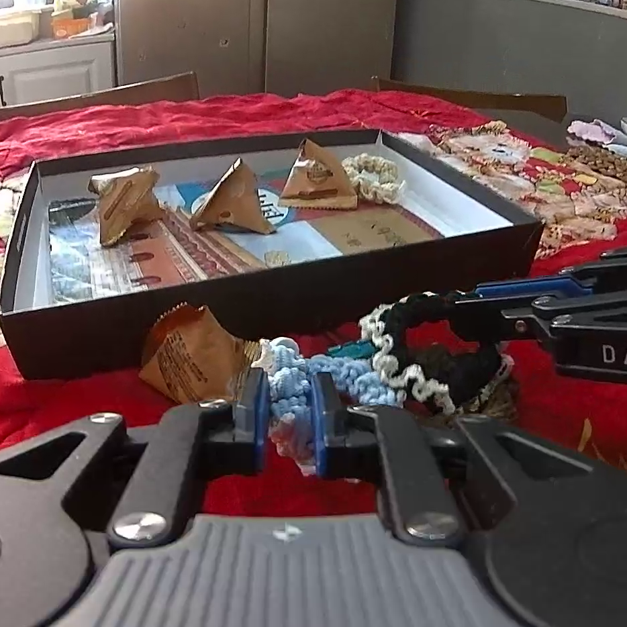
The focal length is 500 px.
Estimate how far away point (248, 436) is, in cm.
9.7
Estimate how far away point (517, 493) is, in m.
0.063
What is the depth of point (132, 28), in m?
1.308
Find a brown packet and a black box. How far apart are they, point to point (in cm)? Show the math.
Brown packet: at (319, 181), depth ≈ 38.0 cm
Black box: at (76, 339), depth ≈ 21.1 cm
Offset across the image ≈ 15.4 cm
Depth offset = 38.0 - 21.1 = 16.9 cm
Straight-line distance = √(offset across the image² + depth offset²) = √(15.4² + 16.9²) = 22.9 cm
